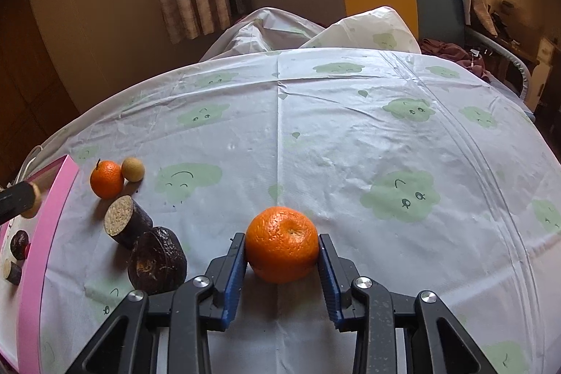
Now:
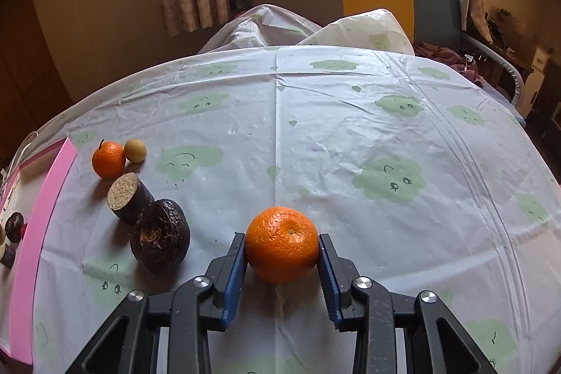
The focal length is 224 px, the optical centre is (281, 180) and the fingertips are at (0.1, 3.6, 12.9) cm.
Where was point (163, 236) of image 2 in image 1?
[158, 267]
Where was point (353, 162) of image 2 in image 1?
[362, 177]
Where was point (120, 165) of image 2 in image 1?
[118, 185]
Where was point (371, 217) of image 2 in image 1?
[380, 240]
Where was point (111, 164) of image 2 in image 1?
[109, 185]
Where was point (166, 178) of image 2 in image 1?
[165, 198]
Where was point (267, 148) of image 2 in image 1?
[268, 164]
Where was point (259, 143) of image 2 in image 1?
[260, 158]
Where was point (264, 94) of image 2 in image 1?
[265, 103]
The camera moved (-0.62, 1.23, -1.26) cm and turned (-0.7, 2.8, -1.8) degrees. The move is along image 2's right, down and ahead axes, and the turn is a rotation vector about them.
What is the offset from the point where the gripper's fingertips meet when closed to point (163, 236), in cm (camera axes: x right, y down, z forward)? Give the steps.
Match in image 1: (158, 267)
Lens distortion: too large to triangulate
Depth ≈ 11.3 cm
Right of the camera ≈ -6.8 cm
Down from the camera ≈ 3.2 cm
Offset = (right, down, depth) - fingertips = (-6.8, 3.2, 11.3) - (0.1, 3.6, 12.9) = (-6.9, -0.4, -1.6) cm
Between the fingers? no
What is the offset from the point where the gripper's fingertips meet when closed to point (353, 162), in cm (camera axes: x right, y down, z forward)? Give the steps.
Match in image 1: (362, 177)
Lens distortion: small
Without the rotation = (362, 177) rotated by (0.7, -2.8, 1.8) degrees = (350, 177)
Disparity in y = 177 - 162 = 15 px
Pixels from centre = 177 - 180 = -3 px
Depth = (focal length * move down - pixels from centre * move ahead) / disparity = (224 * 1.23 - (-3) * (-1.26)) / 15 = (275.52 - 3.78) / 15 = 271.74 / 15 = 18.1 cm
Right of the camera ≈ 6.1 cm
Down from the camera ≈ -1.6 cm
Offset = (right, down, depth) - fingertips = (6.1, -1.6, 18.1) - (0.1, 3.6, 12.9) = (6.0, -5.2, 5.2) cm
Between the fingers? no
